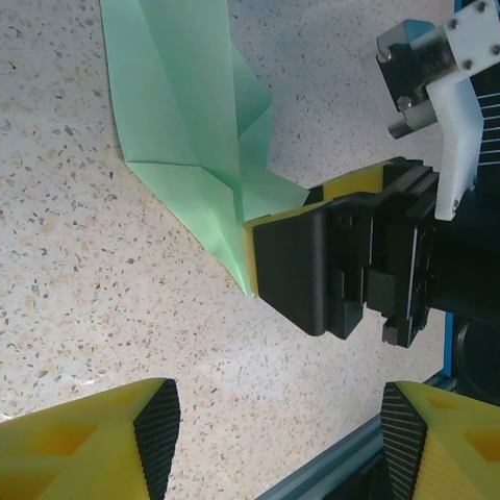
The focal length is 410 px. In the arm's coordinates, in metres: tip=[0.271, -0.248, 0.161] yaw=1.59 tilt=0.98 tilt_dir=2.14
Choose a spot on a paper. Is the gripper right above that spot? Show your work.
Paper: at (186, 125)
Going straight down, the gripper lands at: (29, 316)
Offset right in the picture ≈ 0.089 m
Offset up in the picture ≈ 0.107 m
Picture right, in the arm's axes = (cos(yaw), sin(yaw)) = (cos(1.59), sin(1.59)) = (-0.019, 1.000)
Picture up, in the arm's axes = (-sin(yaw), cos(yaw)) = (-1.000, -0.019)
Move = offset right * picture right + offset up * picture up = 0.089 * (-0.019, 1.000) + 0.107 * (-1.000, -0.019) = (-0.109, 0.087) m
Target = tip + move = (0.271, -0.248) + (-0.109, 0.087) = (0.162, -0.161) m
Length of the move = sqrt((-0.109)^2 + 0.087^2) = 0.139 m
Lined up (within 0.02 m)? 0.139 >= 0.02, so no
